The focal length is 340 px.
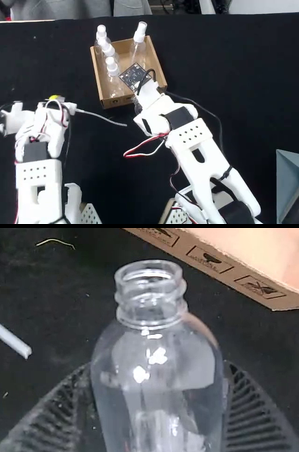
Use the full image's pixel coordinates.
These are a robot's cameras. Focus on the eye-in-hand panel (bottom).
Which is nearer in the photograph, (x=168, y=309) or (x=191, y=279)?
(x=168, y=309)

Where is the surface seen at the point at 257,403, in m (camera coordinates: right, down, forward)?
(0.033, 0.019, 0.106)

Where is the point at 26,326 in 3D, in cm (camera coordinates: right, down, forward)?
(-7.4, -0.8, 20.7)

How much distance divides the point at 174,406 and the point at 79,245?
0.448ft

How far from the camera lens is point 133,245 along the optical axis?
0.212 m

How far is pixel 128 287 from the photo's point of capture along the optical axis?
10.5 centimetres

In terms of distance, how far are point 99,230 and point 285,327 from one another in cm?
13.3

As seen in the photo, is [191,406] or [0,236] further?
[0,236]

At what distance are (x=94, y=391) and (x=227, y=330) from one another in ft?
0.404

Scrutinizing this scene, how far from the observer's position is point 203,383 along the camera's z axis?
112mm

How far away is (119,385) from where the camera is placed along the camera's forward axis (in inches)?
4.35

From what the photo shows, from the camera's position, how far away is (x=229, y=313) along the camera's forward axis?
21.9 cm

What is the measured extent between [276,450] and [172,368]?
37 millimetres

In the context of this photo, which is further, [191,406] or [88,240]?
[88,240]

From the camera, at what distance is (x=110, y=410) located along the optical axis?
115 millimetres

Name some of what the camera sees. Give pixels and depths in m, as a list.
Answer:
- cardboard box [174, 238]: 0.180 m
- bottle [159, 372]: 0.108 m

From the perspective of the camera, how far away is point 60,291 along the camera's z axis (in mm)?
208

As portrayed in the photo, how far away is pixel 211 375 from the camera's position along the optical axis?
0.374ft
